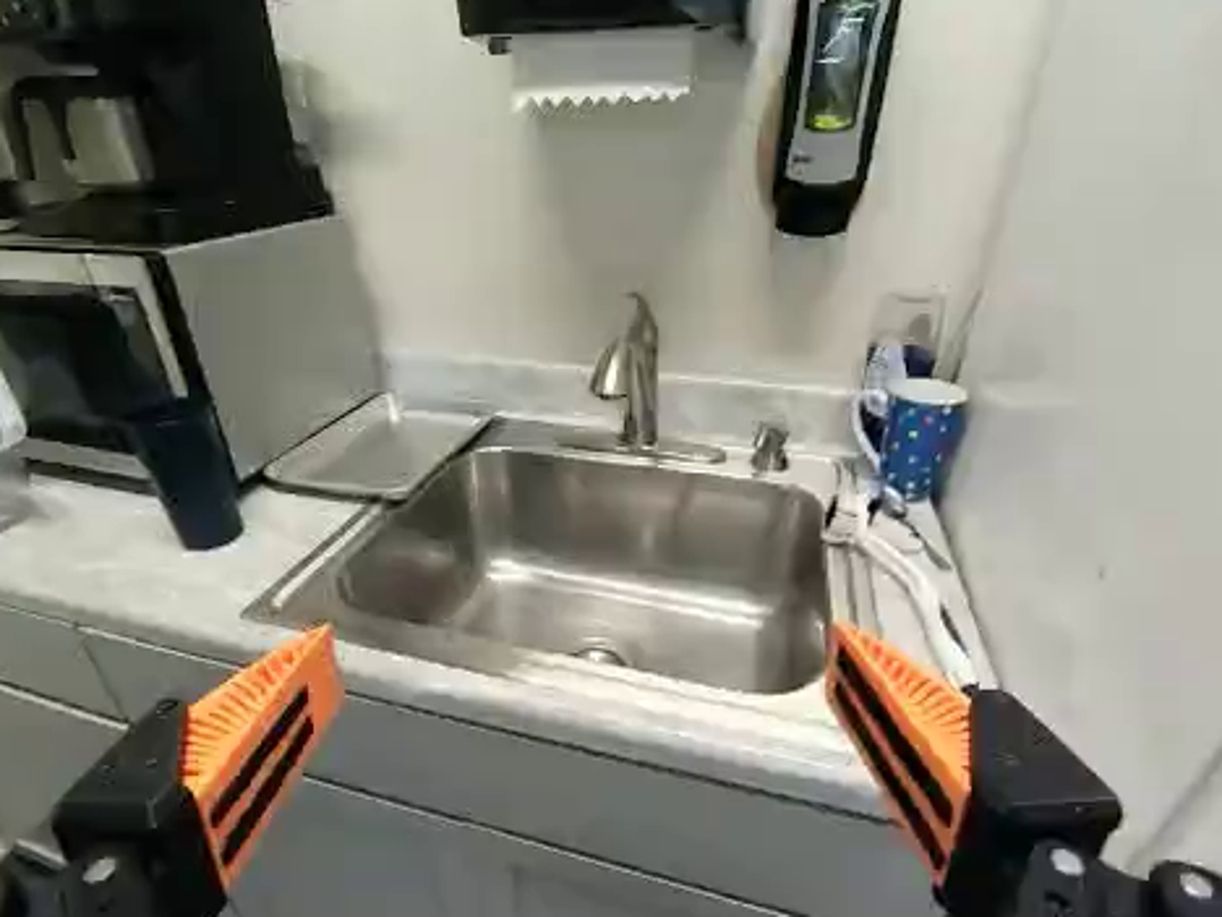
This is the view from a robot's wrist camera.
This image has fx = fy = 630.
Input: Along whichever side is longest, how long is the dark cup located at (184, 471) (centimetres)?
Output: Around 17.3 centimetres.
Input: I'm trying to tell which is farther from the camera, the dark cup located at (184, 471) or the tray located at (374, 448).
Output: The tray.
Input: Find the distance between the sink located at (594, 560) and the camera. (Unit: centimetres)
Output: Around 95.8 centimetres.
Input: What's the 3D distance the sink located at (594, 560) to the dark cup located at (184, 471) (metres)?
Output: Around 0.549 metres.
